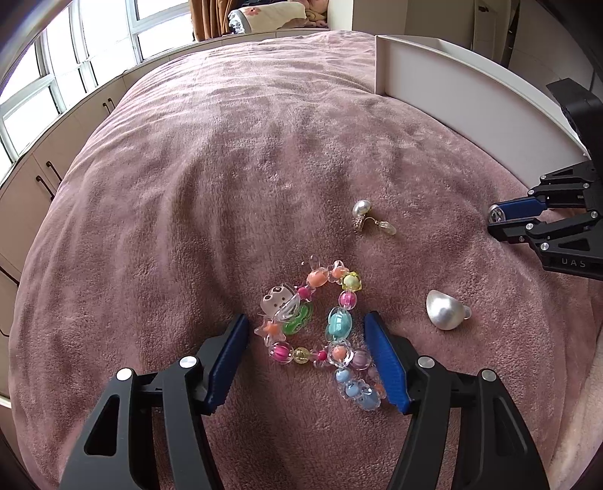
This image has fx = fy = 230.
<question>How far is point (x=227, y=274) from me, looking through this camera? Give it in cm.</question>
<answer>Roughly 11cm from the viewpoint.</answer>
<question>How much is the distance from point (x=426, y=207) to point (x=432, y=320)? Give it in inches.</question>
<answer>I get 3in.</answer>
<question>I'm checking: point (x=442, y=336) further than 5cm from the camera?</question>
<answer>yes</answer>
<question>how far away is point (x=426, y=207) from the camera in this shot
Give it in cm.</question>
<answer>Around 14cm.</answer>
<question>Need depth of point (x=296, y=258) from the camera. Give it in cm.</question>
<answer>Its depth is about 12cm.</answer>
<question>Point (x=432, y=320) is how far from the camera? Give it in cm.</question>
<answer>I'd say 10cm.</answer>
